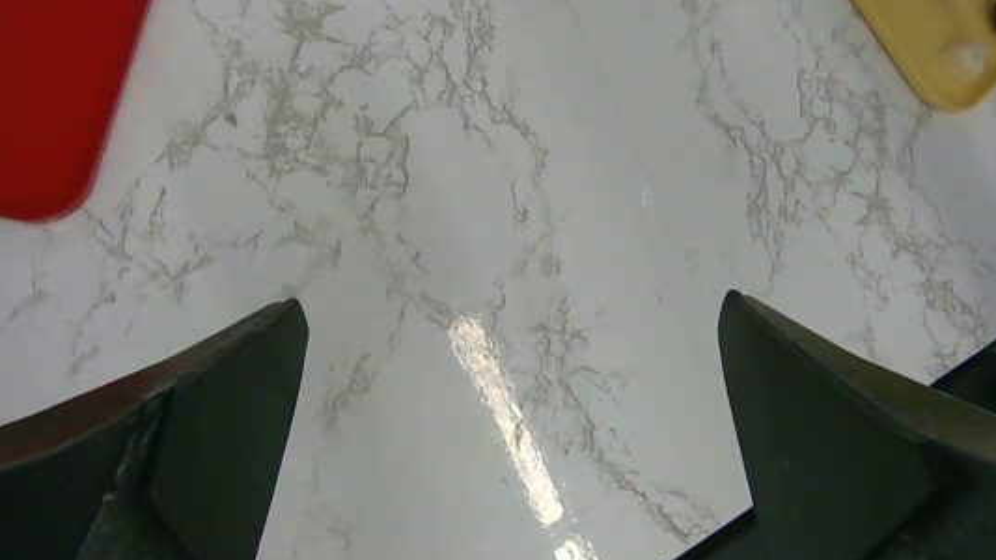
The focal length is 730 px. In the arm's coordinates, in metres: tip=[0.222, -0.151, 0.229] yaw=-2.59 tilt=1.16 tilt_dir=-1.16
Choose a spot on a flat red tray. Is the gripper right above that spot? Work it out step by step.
Flat red tray: at (2, 36)
Going straight down, the gripper lands at: (373, 373)
Offset right in the picture: about -0.174 m
Offset up in the picture: about 0.145 m
Picture right, in the arm's axes = (cos(yaw), sin(yaw)) = (cos(-2.59), sin(-2.59)) = (-0.852, -0.524)
Picture up, in the arm's axes = (-sin(yaw), cos(yaw)) = (0.524, -0.852)
Move = offset right * picture right + offset up * picture up = -0.174 * (-0.852, -0.524) + 0.145 * (0.524, -0.852) = (0.224, -0.032) m
Goal = tip + move = (0.222, -0.151) + (0.224, -0.032) = (0.446, -0.183) m
Distance to move = sqrt(0.224^2 + (-0.032)^2) = 0.226 m
Lined up (within 0.02 m)? 0.226 >= 0.02, so no
